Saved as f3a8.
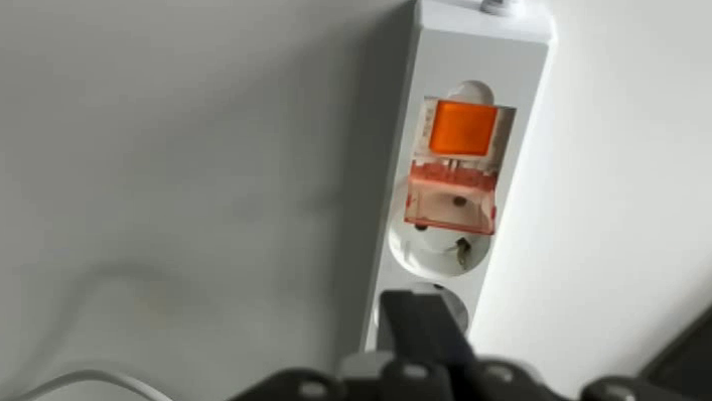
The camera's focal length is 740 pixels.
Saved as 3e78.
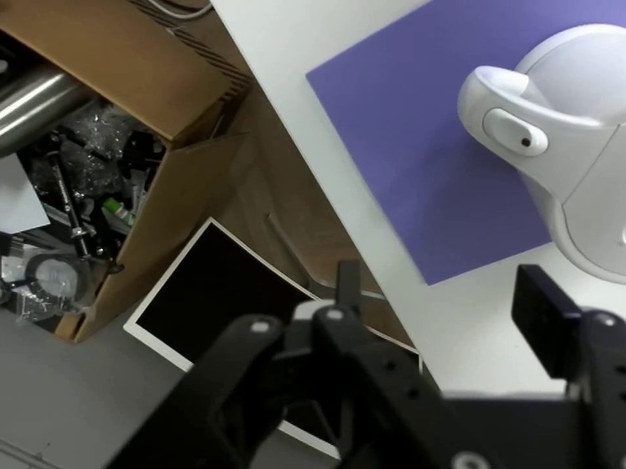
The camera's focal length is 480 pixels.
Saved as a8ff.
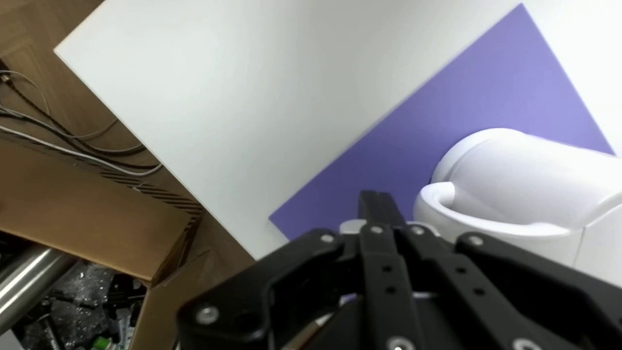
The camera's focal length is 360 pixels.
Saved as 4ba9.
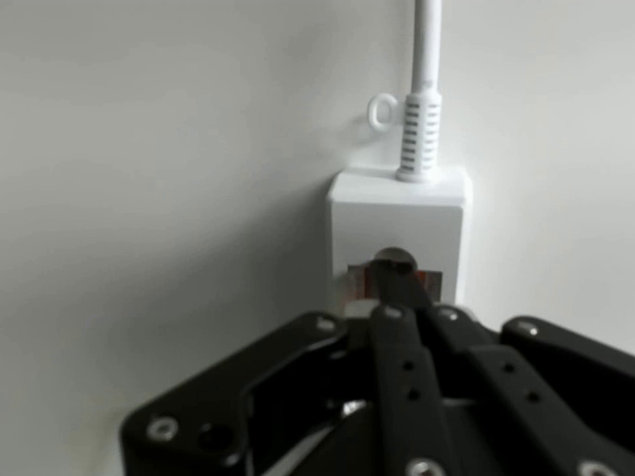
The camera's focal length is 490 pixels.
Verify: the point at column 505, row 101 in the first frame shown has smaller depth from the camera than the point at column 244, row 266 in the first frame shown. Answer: yes
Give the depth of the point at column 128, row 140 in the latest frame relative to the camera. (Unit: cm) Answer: 21.9 centimetres
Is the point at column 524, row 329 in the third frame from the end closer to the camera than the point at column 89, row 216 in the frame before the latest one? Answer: yes
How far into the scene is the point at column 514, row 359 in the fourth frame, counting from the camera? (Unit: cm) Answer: 10.2 centimetres
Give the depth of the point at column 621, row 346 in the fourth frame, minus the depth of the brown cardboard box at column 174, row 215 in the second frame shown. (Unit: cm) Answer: -80.6 centimetres
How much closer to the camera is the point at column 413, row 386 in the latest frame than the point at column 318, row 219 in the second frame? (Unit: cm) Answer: 131.1 centimetres
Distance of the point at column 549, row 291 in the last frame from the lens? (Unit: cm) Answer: 20.6 centimetres
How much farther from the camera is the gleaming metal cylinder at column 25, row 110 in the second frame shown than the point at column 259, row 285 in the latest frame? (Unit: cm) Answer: 55.6 centimetres
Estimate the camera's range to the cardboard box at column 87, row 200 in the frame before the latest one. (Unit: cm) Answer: 77.7 centimetres
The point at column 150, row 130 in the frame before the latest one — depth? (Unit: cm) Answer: 35.6 centimetres
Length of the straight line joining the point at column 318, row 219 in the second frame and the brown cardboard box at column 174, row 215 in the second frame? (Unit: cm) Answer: 49.1 centimetres
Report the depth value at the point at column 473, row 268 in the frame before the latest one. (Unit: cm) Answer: 9.9 centimetres
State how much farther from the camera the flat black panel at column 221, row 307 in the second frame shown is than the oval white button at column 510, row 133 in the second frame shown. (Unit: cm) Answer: 87.9 centimetres
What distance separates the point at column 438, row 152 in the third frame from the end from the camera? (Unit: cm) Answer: 44.8 centimetres
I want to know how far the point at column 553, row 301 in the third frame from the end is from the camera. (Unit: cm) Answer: 13.3 centimetres
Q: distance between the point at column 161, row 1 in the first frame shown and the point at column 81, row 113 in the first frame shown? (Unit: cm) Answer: 6.9 centimetres
